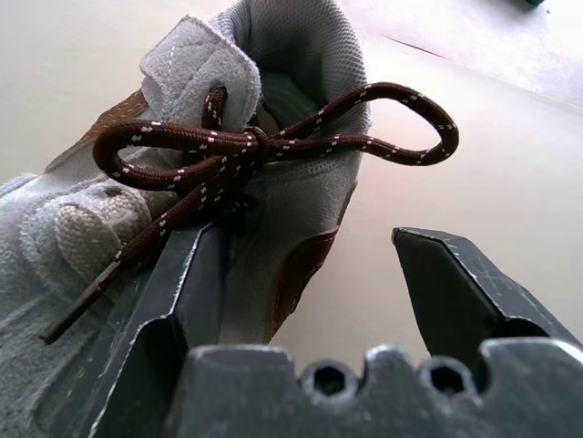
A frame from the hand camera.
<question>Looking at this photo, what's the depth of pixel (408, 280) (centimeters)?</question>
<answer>Around 9.7 cm.</answer>
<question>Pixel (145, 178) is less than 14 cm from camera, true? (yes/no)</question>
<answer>Yes</answer>
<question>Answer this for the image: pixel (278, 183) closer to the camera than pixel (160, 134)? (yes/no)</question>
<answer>No</answer>
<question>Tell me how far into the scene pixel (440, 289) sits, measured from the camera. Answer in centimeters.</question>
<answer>About 7.8 cm.</answer>
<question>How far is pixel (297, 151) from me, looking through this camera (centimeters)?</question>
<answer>Somewhere near 8.8 cm.</answer>
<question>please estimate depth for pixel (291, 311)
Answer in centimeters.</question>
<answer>That's 11.5 cm.</answer>
